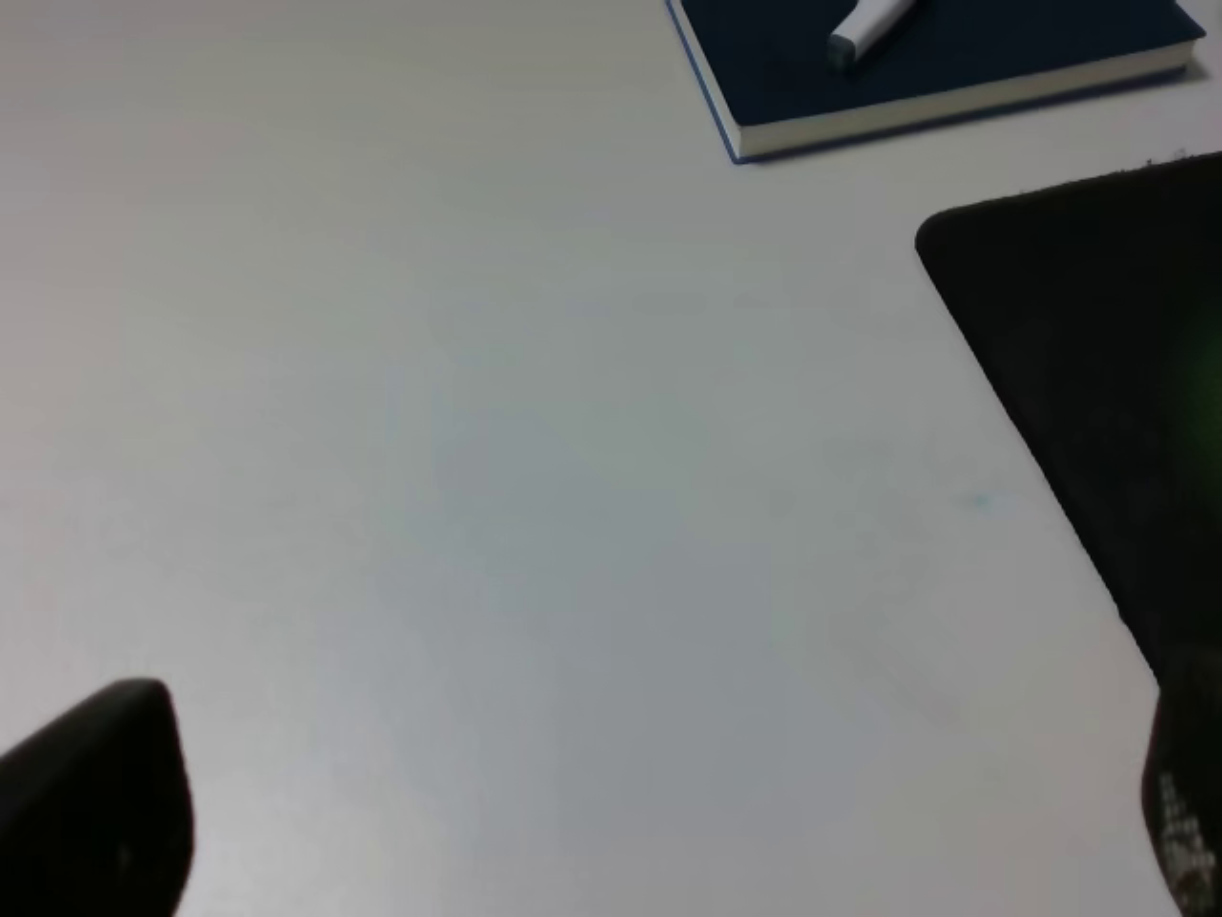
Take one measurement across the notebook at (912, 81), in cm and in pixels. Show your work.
Actual span ≈ 20.1 cm
Opposite edges: (699, 81), (1146, 81)
Span in pixels = 1146 − 699 = 447 px
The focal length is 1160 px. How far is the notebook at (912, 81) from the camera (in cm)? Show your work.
Distance = focal length × actual span ÷ span in pixels = 1160 × 20.1 ÷ 447 = 52.2 cm
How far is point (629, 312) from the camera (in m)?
0.461
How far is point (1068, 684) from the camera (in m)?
0.375
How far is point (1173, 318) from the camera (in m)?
0.447
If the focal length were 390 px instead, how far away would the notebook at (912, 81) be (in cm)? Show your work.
Distance = focal length × actual span ÷ span in pixels = 390 × 20.1 ÷ 447 = 17.5 cm
